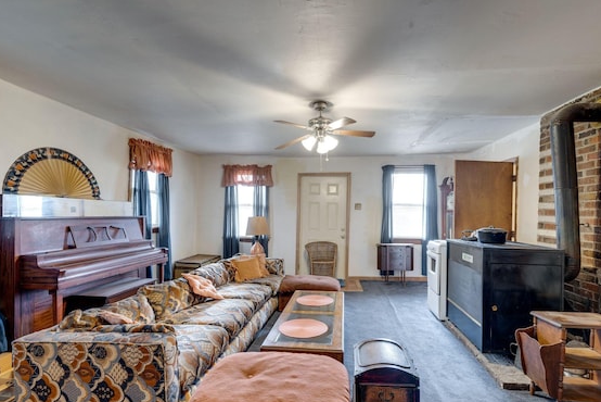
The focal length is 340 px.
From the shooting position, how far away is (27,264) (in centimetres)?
245

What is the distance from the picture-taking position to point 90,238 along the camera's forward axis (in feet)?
10.3

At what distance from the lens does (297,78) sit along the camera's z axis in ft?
8.70

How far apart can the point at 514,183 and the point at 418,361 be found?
267 centimetres

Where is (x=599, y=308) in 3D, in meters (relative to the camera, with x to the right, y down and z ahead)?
(2.42, 0.87, 2.84)

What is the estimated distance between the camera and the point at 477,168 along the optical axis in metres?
4.29

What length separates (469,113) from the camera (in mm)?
3653

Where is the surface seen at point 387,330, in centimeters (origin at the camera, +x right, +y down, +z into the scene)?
(93, 139, 363)

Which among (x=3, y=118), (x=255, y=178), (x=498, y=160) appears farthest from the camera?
(x=255, y=178)

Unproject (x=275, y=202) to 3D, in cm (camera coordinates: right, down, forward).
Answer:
(-49, 4, 639)

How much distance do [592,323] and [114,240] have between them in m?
3.99

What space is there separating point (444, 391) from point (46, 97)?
421cm

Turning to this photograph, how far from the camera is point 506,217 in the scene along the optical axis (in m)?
4.32

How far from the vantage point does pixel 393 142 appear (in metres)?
5.10

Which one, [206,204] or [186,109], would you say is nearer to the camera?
[186,109]

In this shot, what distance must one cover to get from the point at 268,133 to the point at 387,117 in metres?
1.55

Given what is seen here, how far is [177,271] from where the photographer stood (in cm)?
537

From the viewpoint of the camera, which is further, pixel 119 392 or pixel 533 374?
pixel 533 374

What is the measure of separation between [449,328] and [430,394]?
1502 millimetres

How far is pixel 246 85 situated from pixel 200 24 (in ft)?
2.97

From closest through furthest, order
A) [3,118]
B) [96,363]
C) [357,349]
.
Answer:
[96,363] < [357,349] < [3,118]

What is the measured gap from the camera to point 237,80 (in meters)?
2.69

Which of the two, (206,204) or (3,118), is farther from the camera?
(206,204)
